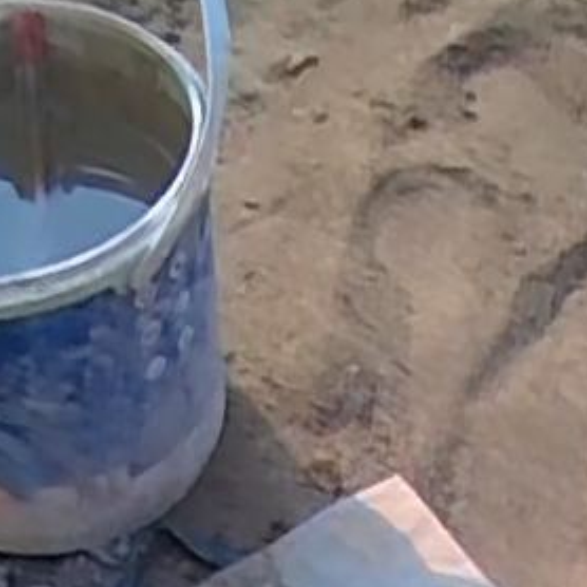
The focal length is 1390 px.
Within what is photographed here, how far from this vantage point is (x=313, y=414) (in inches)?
27.24

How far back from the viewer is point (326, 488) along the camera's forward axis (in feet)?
2.207

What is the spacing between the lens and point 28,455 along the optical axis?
23.53 inches

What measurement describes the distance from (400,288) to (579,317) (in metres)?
0.099

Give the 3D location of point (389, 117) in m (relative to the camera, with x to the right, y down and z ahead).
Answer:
(0.057, -0.104, 0.837)

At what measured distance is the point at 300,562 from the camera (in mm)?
613

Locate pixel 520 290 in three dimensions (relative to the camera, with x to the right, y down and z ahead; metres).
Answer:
(0.123, -0.002, 0.754)

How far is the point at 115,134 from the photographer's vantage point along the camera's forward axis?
0.680m

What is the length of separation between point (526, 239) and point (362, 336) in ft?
0.392

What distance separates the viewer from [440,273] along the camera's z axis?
0.755 m

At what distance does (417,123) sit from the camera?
84.1cm

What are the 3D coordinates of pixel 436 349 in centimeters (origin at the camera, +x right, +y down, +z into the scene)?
(7.4, 2.9, 72.0)

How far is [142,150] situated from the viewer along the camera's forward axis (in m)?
0.676

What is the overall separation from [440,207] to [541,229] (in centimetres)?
5.8

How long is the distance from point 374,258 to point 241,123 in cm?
19.3

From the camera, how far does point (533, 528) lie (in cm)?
65.6

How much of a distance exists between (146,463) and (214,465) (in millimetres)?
53
